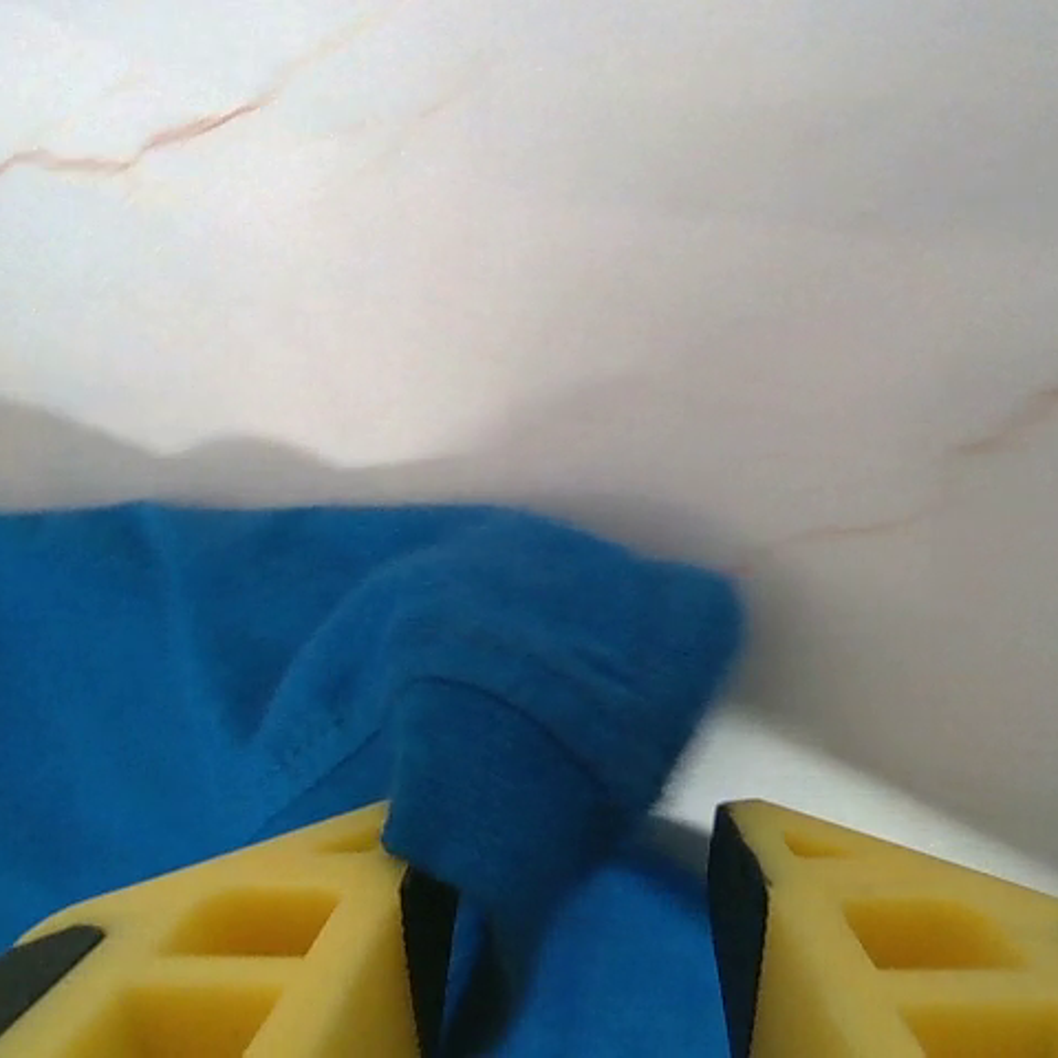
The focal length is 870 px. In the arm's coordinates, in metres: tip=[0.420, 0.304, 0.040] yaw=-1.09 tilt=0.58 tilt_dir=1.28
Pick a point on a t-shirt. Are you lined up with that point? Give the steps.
T-shirt: at (139, 664)
Spot straight below the gripper: (656, 774)
Offset right in the image ≈ -0.100 m
Offset up in the image ≈ 0.003 m
Image right, in the arm's axes = (cos(yaw), sin(yaw)) = (cos(-1.09), sin(-1.09)) = (0.462, -0.887)
Image up, in the arm's axes = (-sin(yaw), cos(yaw)) = (0.887, 0.462)
Move = offset right × image right + offset up × image up = -0.100 × (0.462, -0.887) + 0.003 × (0.887, 0.462) = (-0.044, 0.090) m
Goal = tip + move = (0.420, 0.304) + (-0.044, 0.090) = (0.376, 0.394) m
Length of the move = √((-0.044)² + 0.090²) = 0.100 m
Lined up (within 0.02 m)? 0.100 ≥ 0.02, so no
